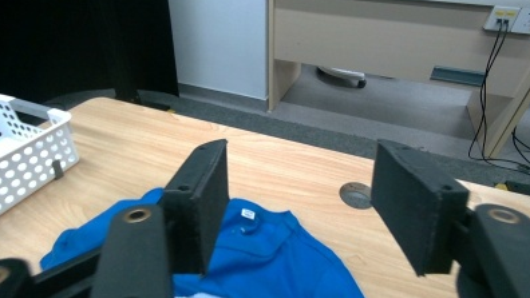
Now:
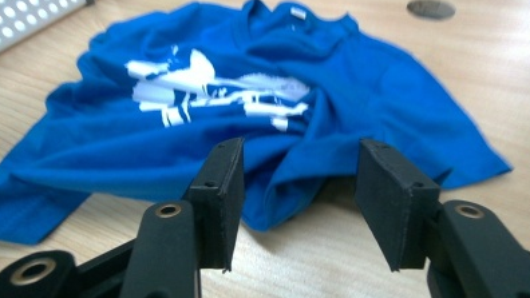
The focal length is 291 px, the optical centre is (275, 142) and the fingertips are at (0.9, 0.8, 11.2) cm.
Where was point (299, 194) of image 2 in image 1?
out of view
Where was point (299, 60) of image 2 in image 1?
[243, 270]
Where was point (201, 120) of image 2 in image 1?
out of view
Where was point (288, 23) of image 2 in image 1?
[237, 223]
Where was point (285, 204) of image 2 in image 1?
out of view
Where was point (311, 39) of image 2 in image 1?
[257, 241]
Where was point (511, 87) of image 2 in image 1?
[420, 294]
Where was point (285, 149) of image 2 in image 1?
out of view
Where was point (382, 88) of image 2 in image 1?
out of view
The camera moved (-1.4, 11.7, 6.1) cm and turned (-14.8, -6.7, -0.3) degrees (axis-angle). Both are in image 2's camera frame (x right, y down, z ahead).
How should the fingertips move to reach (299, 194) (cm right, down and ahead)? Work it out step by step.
Match in image 1: out of view, so can't triangulate
Depth by eye ≈ 15.1 cm
Right of the camera = (x − centre x) × depth ÷ focal length = (299 − 275) × 15.1 ÷ 291 = 1.2 cm
Down from the camera = (y − centre y) × depth ÷ focal length = (194 − 142) × 15.1 ÷ 291 = 2.7 cm
From the fingertips = (right, down, depth) − fingertips = (1.2, 2.7, 15.1) − (0.9, 0.8, 11.2) = (0.3, 1.9, 3.9) cm
Between the fingers? no
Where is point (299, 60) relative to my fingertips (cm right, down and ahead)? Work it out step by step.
Match in image 1: (243, 270)
Lens distortion: small
Corrected for the turn = (243, 270) rotated by (14.8, 6.7, 0.3) degrees = (278, 187)
Parallax in y = 187 − 60 = 127 px
Pixels from centre = 187 − 142 = 45 px
Depth = (focal length × move down − pixels from centre × move ahead) ÷ parallax = (291 × 11.7 − 45 × 6.1) ÷ 127 = (3404.7 − 274.5) ÷ 127 = 3130.2 ÷ 127 = 24.6 cm
Right of the camera = (x − centre x) × depth ÷ focal length = (299 − 275) × 24.6 ÷ 291 = 2.0 cm
Down from the camera = (y − centre y) × depth ÷ focal length = (60 − 142) × 24.6 ÷ 291 = -6.9 cm
From the fingertips = (right, down, depth) − fingertips = (2.0, -6.9, 24.6) − (0.9, 0.8, 11.2) = (1.1, -7.7, 13.4) cm
Between the fingers? no
